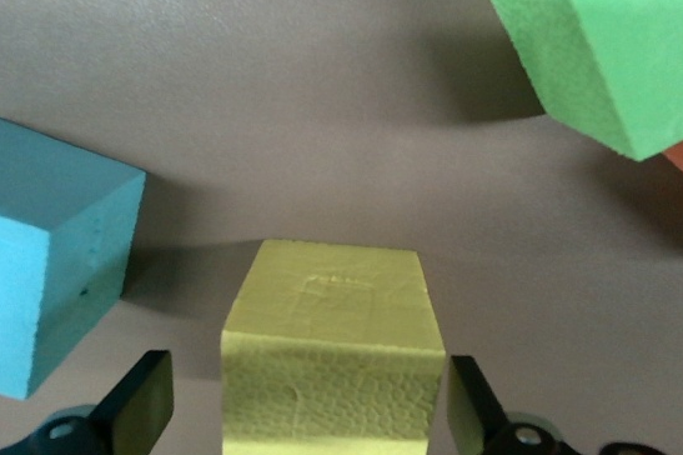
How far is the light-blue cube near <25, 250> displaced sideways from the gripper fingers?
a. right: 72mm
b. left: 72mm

b. left: 72mm

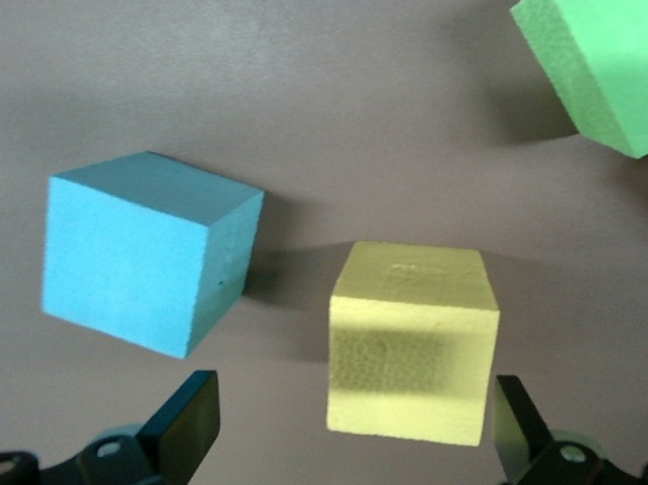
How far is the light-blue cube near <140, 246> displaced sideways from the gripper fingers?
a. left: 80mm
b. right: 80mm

a. left: 80mm

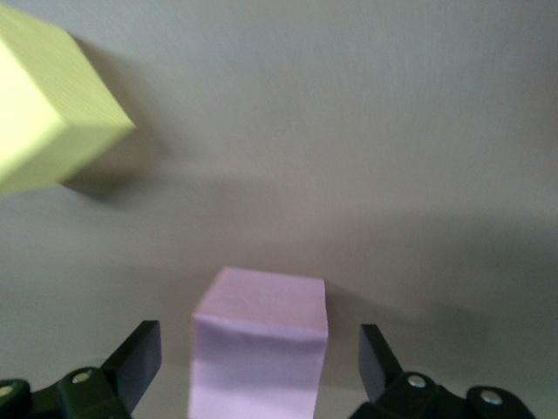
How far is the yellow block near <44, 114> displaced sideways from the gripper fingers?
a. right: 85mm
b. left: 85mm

b. left: 85mm

